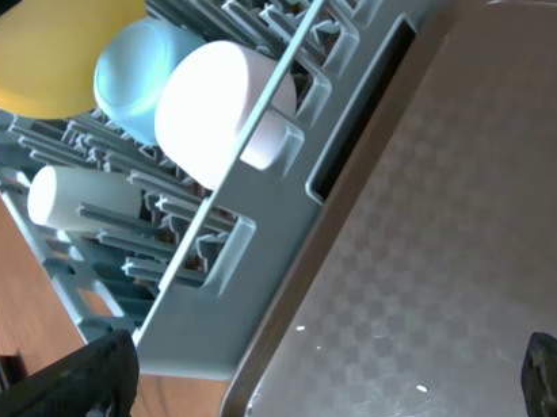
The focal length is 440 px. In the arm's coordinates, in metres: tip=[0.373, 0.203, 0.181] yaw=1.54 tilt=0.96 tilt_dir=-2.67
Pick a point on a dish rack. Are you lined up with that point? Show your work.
Dish rack: pixel (172, 278)
Going straight down, the gripper lands at: (517, 376)
Error right in the image ≈ -0.175 m
Error up in the image ≈ 0.057 m
Image right, in the arm's axes = (cos(yaw), sin(yaw)) = (cos(1.54), sin(1.54)) = (0.031, 1.000)
Image up, in the arm's axes = (-sin(yaw), cos(yaw)) = (-1.000, 0.031)
Move = error right × image right + error up × image up = -0.175 × (0.031, 1.000) + 0.057 × (-1.000, 0.031) = (-0.062, -0.173) m
New position = tip + move = (0.373, 0.203) + (-0.062, -0.173) = (0.311, 0.030) m
Length of the move = √((-0.062)² + (-0.173)²) = 0.184 m
Lined up (within 0.02 m)? 0.184 ≥ 0.02, so no
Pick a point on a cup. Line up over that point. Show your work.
Cup: pixel (64, 186)
Going straight down, the gripper lands at: (517, 376)
Error right in the image ≈ -0.349 m
Error up in the image ≈ 0.161 m
Image right, in the arm's axes = (cos(yaw), sin(yaw)) = (cos(1.54), sin(1.54)) = (0.031, 1.000)
Image up, in the arm's axes = (-sin(yaw), cos(yaw)) = (-1.000, 0.031)
Move = error right × image right + error up × image up = -0.349 × (0.031, 1.000) + 0.161 × (-1.000, 0.031) = (-0.172, -0.344) m
New position = tip + move = (0.373, 0.203) + (-0.172, -0.344) = (0.201, -0.141) m
Length of the move = √((-0.172)² + (-0.344)²) = 0.385 m
Already lined up (within 0.02 m)? 0.385 ≥ 0.02, so no
